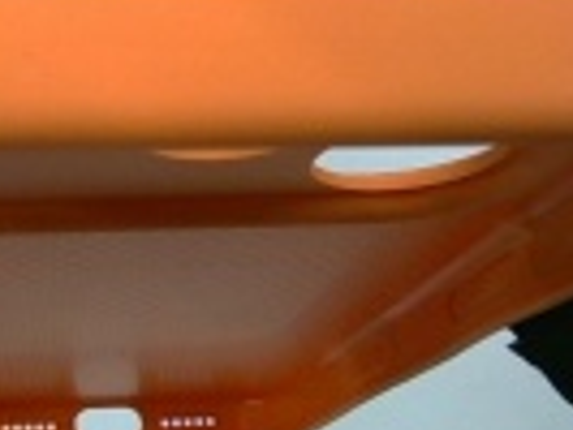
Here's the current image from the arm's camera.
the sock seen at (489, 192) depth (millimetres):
Not found
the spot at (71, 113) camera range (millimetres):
46
